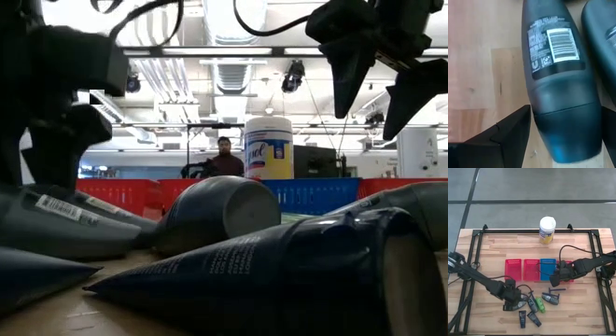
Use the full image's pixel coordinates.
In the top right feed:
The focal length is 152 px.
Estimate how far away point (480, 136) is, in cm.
6.2
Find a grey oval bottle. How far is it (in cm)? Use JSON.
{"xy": [560, 88], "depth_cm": 8.3}
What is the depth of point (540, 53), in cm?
8.7
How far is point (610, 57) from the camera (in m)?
0.092
